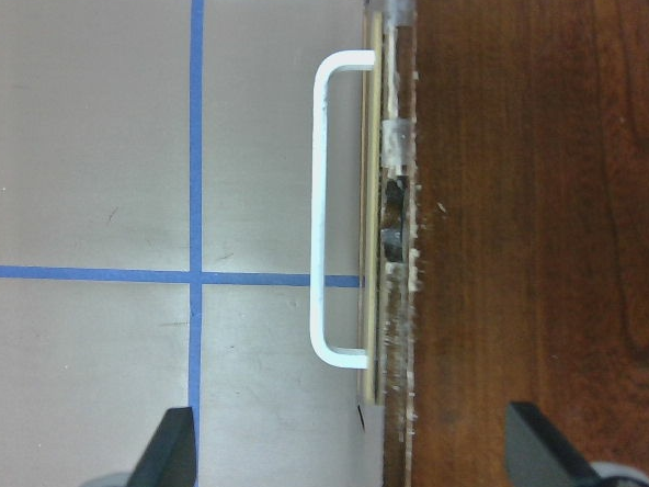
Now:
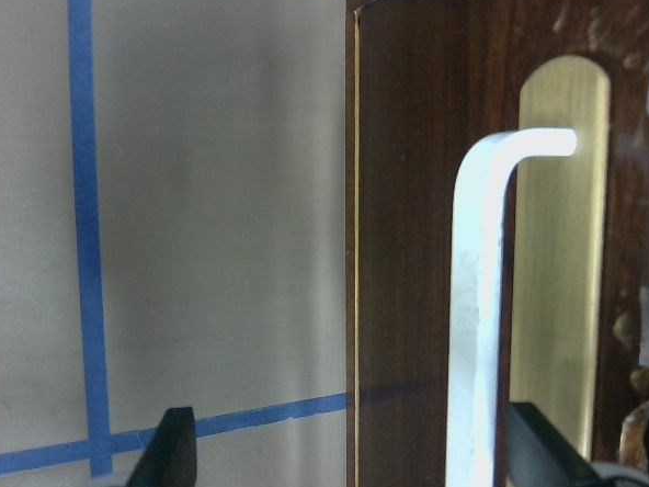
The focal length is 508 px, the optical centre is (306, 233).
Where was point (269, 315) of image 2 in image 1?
[303, 211]
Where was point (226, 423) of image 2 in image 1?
[271, 279]
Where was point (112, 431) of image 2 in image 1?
[203, 269]
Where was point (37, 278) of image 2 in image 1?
[169, 173]
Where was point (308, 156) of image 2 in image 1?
[334, 106]
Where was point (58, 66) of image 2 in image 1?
[185, 55]
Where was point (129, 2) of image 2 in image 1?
[225, 17]
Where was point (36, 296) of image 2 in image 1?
[167, 183]
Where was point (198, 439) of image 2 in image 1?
[253, 286]
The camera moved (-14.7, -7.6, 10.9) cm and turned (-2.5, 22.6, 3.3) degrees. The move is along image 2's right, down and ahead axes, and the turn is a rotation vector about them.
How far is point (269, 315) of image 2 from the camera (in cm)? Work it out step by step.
Same point in image 1: (303, 211)
Lens distortion: small
With the camera's turn undone = (303, 211) rotated by (2.5, -22.6, -3.3) degrees = (89, 192)
Parallax in x = 89 - 269 = -180 px
Pixels from centre = 89 - 306 = -217 px
Depth = (focal length · move right - pixels from centre · move ahead) / parallax = (508 · (-14.7) - (-217) · 10.9) / (-180) = (-7467.6 - (-2365.3)) / (-180) = -5102.3 / (-180) = 28.3 cm
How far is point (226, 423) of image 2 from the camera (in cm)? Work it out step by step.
Same point in image 1: (271, 279)
Lens distortion: small
With the camera's turn undone = (271, 279) rotated by (2.5, -22.6, -3.3) degrees = (55, 269)
Parallax in x = 55 - 226 = -171 px
Pixels from centre = 55 - 306 = -251 px
Depth = (focal length · move right - pixels from centre · move ahead) / parallax = (508 · (-14.7) - (-251) · 10.9) / (-171) = (-7467.6 - (-2735.9)) / (-171) = -4731.7 / (-171) = 27.7 cm
